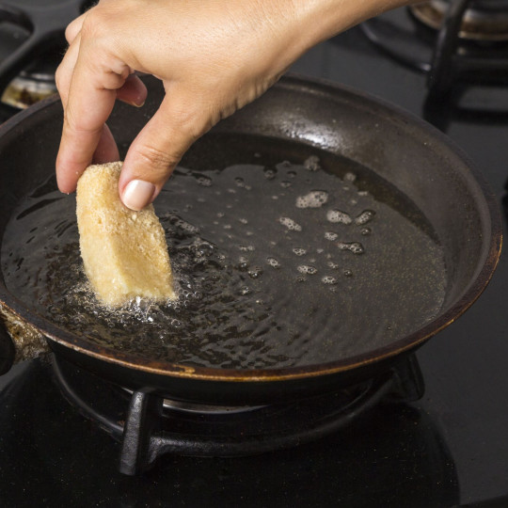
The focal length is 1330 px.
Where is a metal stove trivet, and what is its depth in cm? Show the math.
Location: (224, 425)
Edges: (83, 414), (421, 394)
Apparent size = √((421 - 83)² + (414 - 394)²) = 339 px
Actual size ≈ 15.1 cm
Depth = focal length · actual size / apparent size = 1330 · 15.1 / 339 = 59.2 cm
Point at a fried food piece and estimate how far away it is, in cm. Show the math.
Location: (120, 241)
Edges: (88, 167), (149, 299)
Apparent size = √((149 - 88)² + (299 - 167)²) = 145 px
Actual size ≈ 6.6 cm
Depth = focal length · actual size / apparent size = 1330 · 6.6 / 145 = 60.5 cm
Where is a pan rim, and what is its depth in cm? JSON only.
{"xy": [243, 373], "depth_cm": 51.5}
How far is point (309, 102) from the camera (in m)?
0.70
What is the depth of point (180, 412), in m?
0.60
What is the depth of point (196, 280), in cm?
62.1
